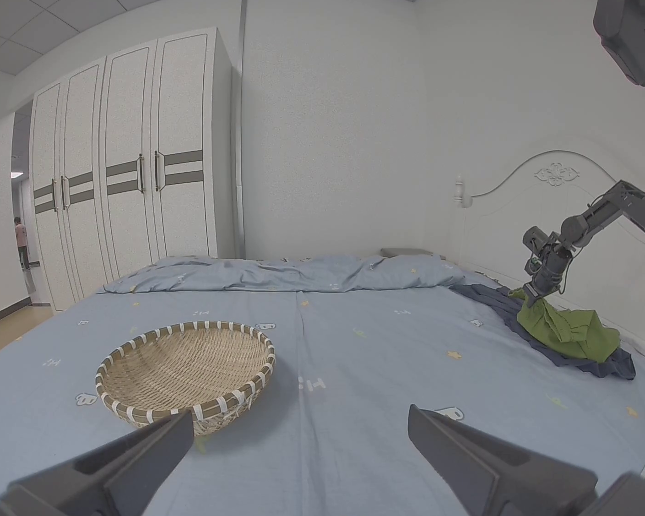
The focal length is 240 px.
range pixel [320, 380] to pixel [235, 413] (cm):
18.3
pixel [370, 94] z distance from camera (cm):
179.0
pixel [432, 492] z distance from camera (cm):
17.4
pixel [320, 380] camera range (cm):
37.9
